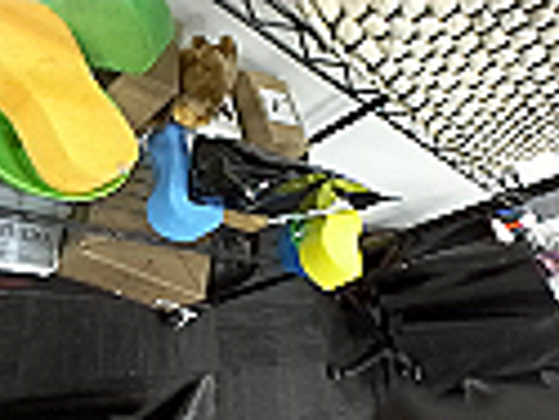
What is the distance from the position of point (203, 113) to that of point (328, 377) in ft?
4.73

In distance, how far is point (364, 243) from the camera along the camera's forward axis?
6.308 feet

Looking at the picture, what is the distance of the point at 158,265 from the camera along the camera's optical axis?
35.31 inches

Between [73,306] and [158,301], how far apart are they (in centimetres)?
27.5

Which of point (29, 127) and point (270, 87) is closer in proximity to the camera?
point (29, 127)

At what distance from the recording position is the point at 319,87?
954mm

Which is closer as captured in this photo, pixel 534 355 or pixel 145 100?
pixel 145 100

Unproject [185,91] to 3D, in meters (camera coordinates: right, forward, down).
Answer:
(-0.148, 0.628, -0.186)

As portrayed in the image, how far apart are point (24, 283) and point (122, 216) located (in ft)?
1.20

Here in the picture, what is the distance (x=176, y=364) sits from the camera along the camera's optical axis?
1.22 metres

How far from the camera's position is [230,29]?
2.465 ft

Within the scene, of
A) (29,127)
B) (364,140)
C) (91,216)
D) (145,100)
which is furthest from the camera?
(364,140)

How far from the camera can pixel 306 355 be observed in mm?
1675

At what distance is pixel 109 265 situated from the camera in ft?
2.69

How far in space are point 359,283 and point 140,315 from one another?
114.5 centimetres

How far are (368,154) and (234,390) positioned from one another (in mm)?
907

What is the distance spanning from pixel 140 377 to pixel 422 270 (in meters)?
1.10

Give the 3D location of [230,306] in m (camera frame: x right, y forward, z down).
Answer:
(-0.184, 1.477, 0.358)

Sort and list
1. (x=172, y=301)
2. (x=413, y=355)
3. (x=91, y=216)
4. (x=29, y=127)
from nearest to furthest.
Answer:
(x=29, y=127) → (x=91, y=216) → (x=172, y=301) → (x=413, y=355)

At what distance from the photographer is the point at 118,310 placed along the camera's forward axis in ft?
3.78

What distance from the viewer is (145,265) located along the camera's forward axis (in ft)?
2.85

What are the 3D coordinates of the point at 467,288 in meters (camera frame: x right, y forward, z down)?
(0.673, 1.457, 0.282)

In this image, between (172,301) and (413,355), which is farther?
(413,355)
